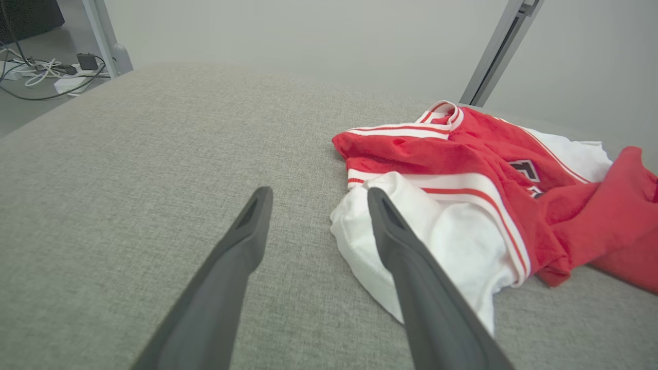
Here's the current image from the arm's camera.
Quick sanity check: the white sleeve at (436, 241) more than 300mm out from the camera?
No.
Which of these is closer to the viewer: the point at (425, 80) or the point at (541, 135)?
The point at (541, 135) is in front.
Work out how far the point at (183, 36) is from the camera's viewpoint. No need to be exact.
It's roughly 678mm from the lens.
